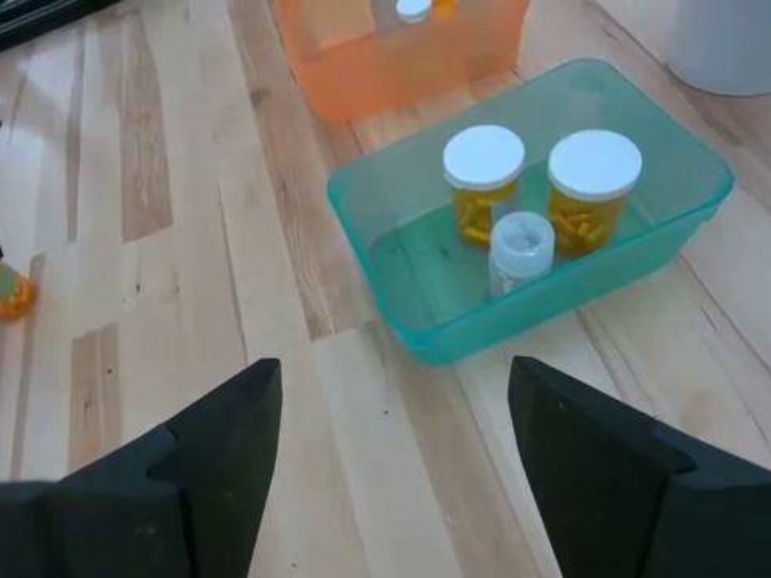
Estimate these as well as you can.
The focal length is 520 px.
Compared to 0.06 m, is the round white cap @ [522, 238] wider? Return JSON. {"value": false}
distance camera the round white cap @ [522, 238]
Give it in m. Return JSON. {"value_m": 0.275}
